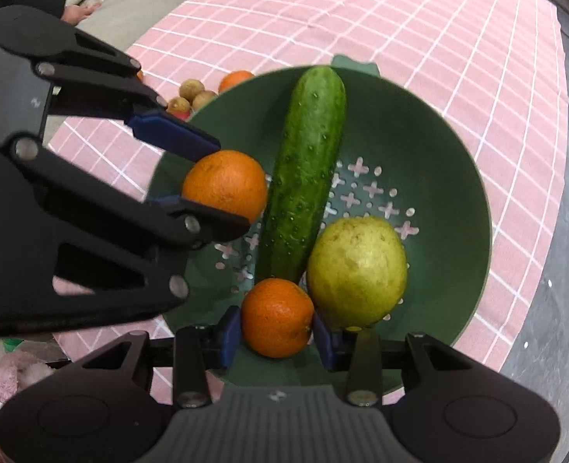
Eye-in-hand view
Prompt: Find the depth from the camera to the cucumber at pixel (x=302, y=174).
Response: 0.158 metres

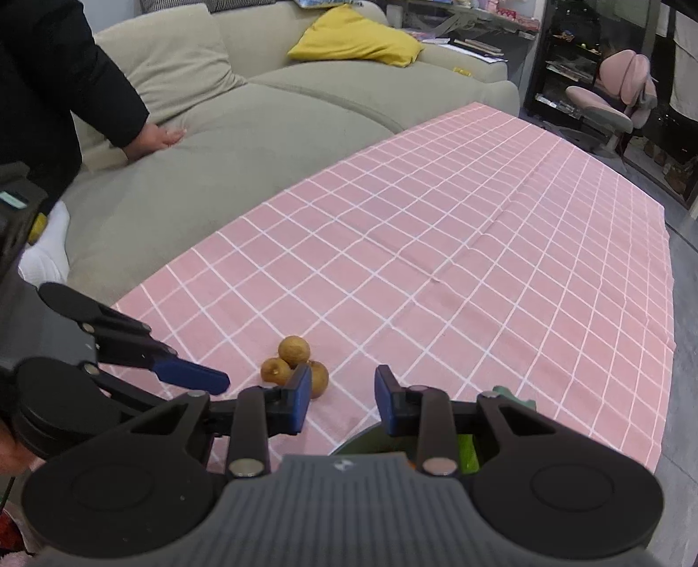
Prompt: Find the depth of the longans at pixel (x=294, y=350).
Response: 0.257 metres

